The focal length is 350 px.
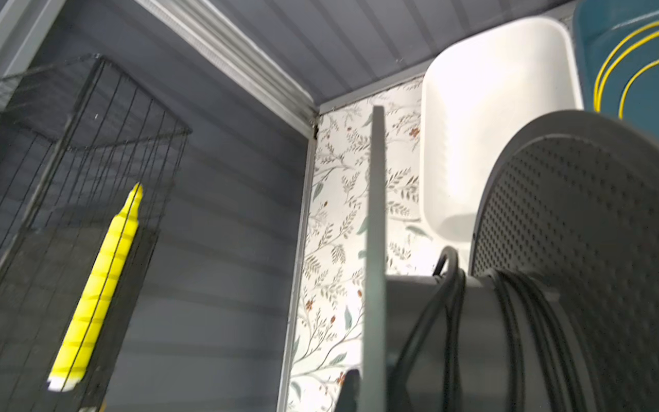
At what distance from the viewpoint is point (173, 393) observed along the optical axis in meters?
0.428

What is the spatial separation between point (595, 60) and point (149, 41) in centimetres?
54.0

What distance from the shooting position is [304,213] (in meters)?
0.596

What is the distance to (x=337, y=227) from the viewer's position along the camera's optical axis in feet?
1.696

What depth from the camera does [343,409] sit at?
0.256 ft

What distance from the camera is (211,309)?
0.479m

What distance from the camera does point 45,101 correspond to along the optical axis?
0.372m

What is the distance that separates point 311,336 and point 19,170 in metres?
0.346

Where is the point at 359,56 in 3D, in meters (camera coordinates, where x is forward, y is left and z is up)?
(0.557, -0.052, 0.230)

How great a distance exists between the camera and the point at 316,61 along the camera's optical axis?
580mm

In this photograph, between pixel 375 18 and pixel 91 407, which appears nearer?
pixel 91 407

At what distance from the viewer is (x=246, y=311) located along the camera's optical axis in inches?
20.46

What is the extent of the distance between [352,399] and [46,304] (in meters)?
0.266

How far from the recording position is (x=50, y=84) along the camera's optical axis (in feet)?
1.236

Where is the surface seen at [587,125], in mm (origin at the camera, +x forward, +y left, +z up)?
(94, -78, 23)

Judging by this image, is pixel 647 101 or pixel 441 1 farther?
pixel 441 1

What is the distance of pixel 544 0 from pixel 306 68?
372mm

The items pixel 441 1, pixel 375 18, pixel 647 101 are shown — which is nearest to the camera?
pixel 647 101

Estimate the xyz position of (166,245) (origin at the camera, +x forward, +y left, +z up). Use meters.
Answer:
(0.445, 0.191, -0.043)

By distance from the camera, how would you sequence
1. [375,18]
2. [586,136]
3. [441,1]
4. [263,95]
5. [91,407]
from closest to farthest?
[586,136], [91,407], [441,1], [375,18], [263,95]

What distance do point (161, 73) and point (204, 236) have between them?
20.5 cm

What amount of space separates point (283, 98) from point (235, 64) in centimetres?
9.9

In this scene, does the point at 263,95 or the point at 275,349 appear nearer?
the point at 275,349
